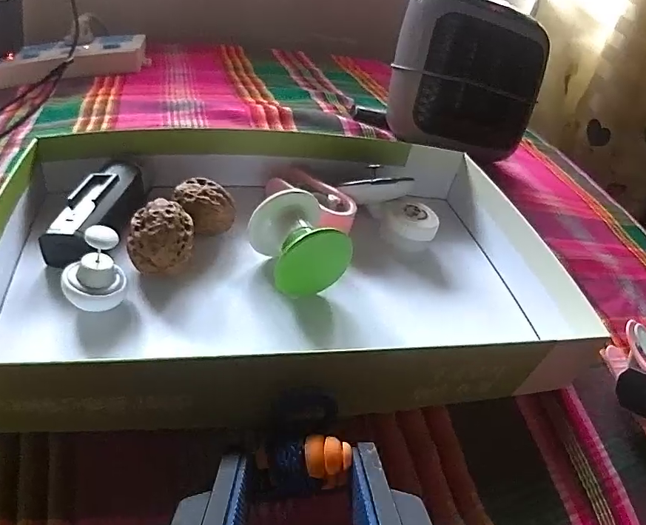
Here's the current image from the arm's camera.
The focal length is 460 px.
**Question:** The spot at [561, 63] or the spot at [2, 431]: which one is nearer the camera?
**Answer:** spot at [2, 431]

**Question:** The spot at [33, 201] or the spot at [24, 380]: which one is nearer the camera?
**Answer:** spot at [24, 380]

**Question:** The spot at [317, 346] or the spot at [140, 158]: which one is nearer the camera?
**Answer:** spot at [317, 346]

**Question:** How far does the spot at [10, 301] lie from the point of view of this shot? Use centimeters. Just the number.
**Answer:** 15.2

